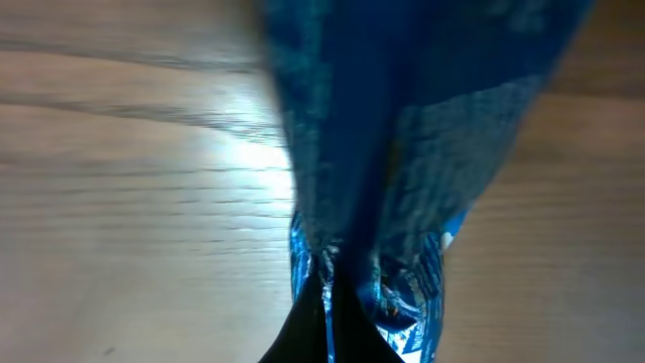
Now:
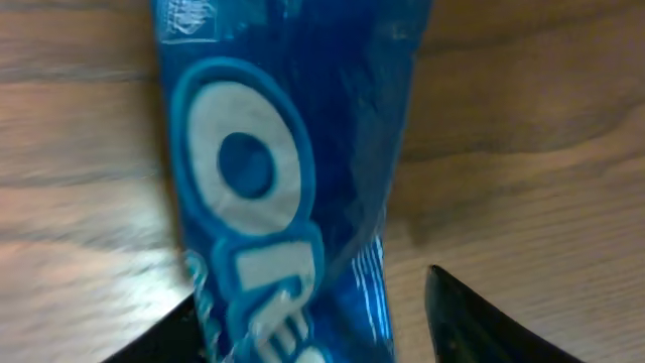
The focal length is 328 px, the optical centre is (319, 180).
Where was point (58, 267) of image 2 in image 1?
[209, 153]
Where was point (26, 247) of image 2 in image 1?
[183, 130]
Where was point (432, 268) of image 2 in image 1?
on the gripper
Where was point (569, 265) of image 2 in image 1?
out of view
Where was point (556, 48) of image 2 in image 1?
out of view
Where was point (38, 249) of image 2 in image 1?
[194, 134]
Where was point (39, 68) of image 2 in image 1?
out of view
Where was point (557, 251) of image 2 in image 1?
out of view
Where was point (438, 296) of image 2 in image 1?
on the gripper
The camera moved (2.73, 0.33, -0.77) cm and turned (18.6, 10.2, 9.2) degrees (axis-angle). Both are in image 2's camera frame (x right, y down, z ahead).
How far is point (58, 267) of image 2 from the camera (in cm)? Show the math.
Match in image 1: (209, 153)
Lens distortion: small
With the camera's turn undone = (209, 153) rotated by (-18.6, -10.2, -9.2) degrees = (139, 289)
Shift in x = 139 - 58 = 81 px
Pixels from centre = 139 - 319 = -180 px
Depth = (focal length · move right - pixels from centre · move ahead) / shift = (328 · 2.73 - (-180) · (-0.77)) / 81 = (895.44 - 138.6) / 81 = 756.84 / 81 = 9.3 cm
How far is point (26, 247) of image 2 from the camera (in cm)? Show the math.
Match in image 1: (183, 130)
Lens distortion: small
With the camera's turn undone = (183, 130) rotated by (-18.6, -10.2, -9.2) degrees = (107, 268)
Shift in x = 107 - 26 = 81 px
Pixels from centre = 107 - 319 = -212 px
Depth = (focal length · move right - pixels from centre · move ahead) / shift = (328 · 2.73 - (-212) · (-0.77)) / 81 = (895.44 - 163.24) / 81 = 732.2 / 81 = 9.0 cm
